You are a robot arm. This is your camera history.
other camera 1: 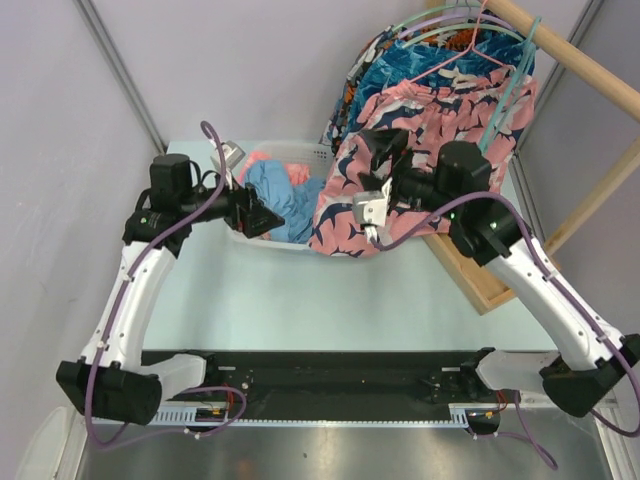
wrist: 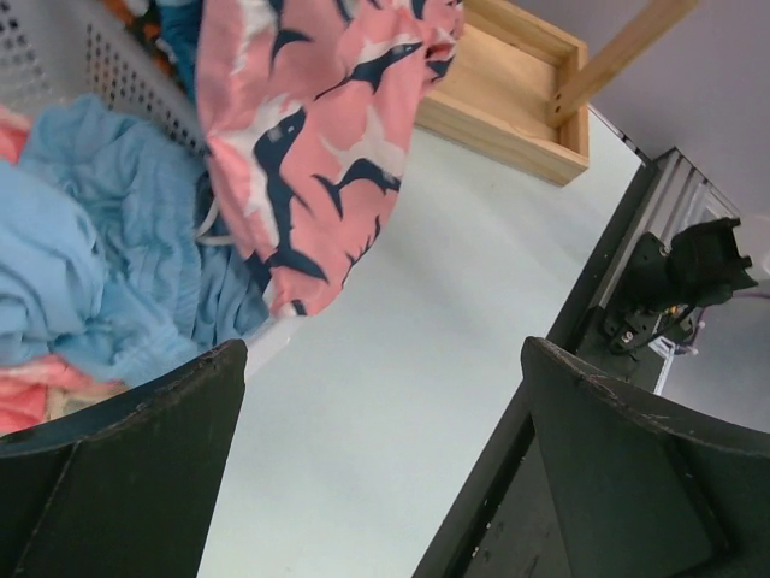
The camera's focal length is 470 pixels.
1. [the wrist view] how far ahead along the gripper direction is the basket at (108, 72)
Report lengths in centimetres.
30.9
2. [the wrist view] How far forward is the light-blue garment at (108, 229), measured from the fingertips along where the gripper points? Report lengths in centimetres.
19.4
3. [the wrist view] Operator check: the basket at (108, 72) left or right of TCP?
left
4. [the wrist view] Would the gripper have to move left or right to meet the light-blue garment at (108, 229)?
left
